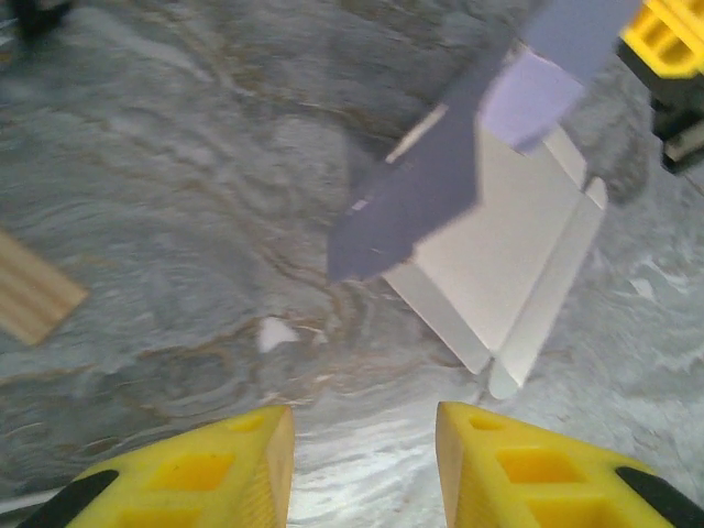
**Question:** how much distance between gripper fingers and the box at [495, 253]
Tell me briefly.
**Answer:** About 10.2 inches from the box at [495, 253].

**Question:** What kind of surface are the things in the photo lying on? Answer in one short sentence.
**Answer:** They are on a grey, marble-patterned surface with brown and white veins.

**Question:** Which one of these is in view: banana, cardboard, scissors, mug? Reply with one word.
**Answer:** cardboard

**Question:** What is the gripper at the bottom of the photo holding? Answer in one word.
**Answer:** nothing

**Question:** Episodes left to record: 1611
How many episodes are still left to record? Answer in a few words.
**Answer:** 1611 episodes

